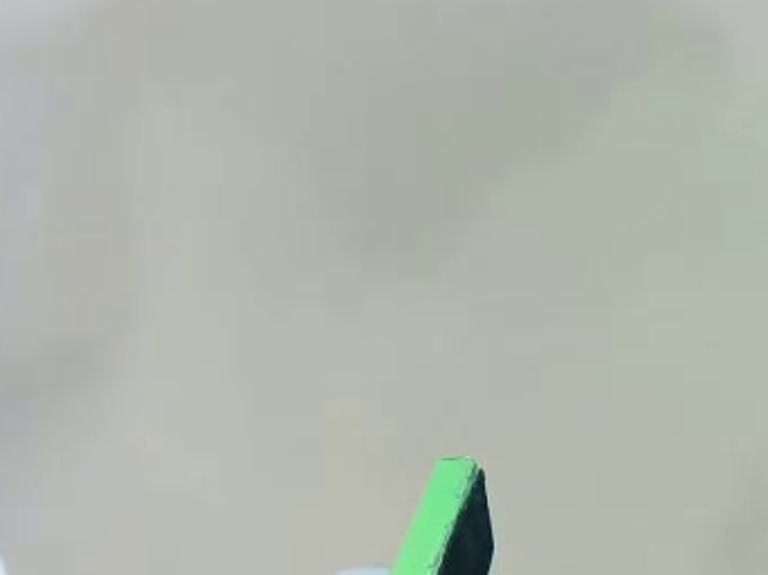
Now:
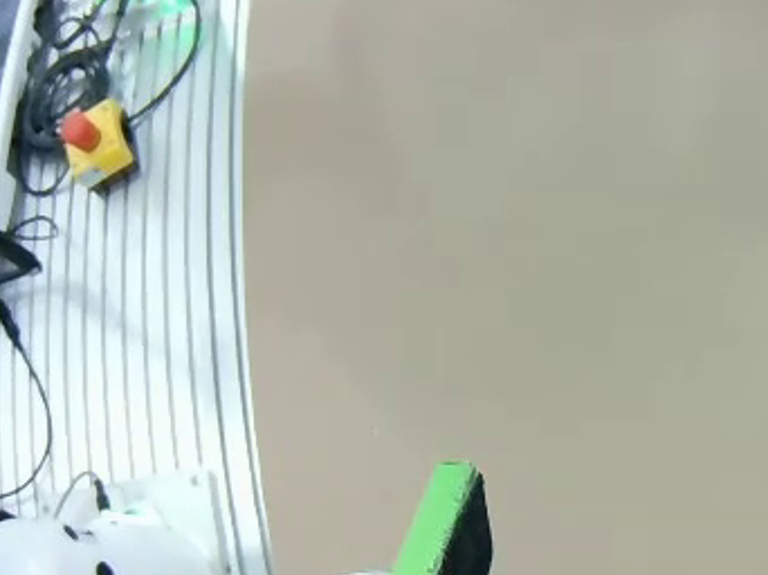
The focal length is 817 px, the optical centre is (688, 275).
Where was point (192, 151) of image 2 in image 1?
out of view
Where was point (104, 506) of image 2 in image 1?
out of view
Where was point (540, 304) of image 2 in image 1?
[416, 461]
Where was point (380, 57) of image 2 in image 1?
[70, 108]
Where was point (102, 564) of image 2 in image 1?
out of view
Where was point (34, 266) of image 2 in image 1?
out of view
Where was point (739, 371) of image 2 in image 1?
[734, 479]
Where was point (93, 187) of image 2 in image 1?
out of view
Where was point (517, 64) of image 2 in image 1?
[274, 69]
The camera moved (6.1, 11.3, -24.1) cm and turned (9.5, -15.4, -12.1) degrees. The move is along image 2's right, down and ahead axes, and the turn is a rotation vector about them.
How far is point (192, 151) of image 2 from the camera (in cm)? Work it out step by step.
Match in image 1: out of view, so can't triangulate
Depth by eye ≈ 81.5 cm
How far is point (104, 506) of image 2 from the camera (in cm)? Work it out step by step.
Match in image 1: out of view, so can't triangulate
Depth by eye ≈ 62.0 cm
